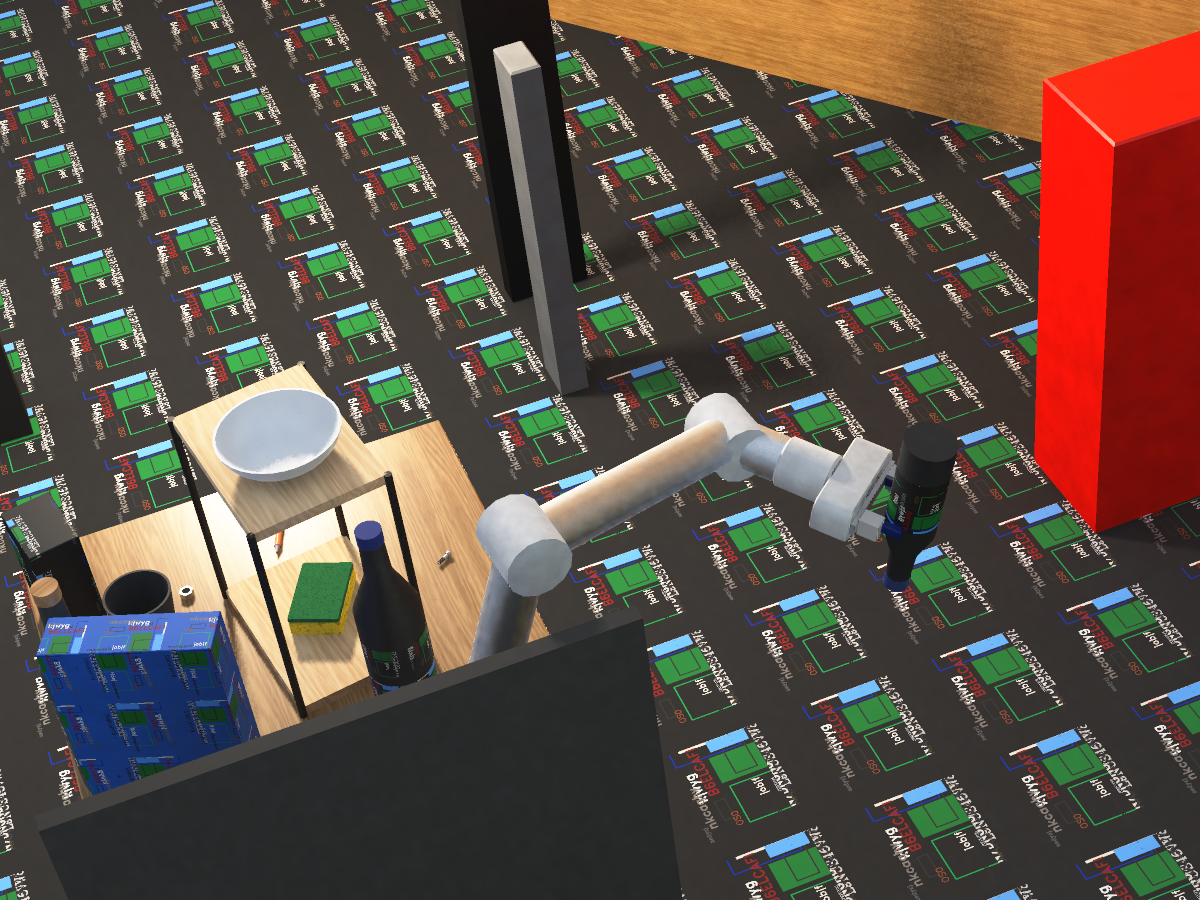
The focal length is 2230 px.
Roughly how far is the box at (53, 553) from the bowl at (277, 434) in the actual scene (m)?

Straight line: 0.32 m.

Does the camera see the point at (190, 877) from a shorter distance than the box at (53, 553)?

Yep

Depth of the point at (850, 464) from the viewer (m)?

2.50 m or so.

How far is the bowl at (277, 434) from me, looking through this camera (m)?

Approximately 2.53 m.

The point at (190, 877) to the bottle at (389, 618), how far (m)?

The distance is about 0.41 m.

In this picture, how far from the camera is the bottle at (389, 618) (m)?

About 2.43 m.

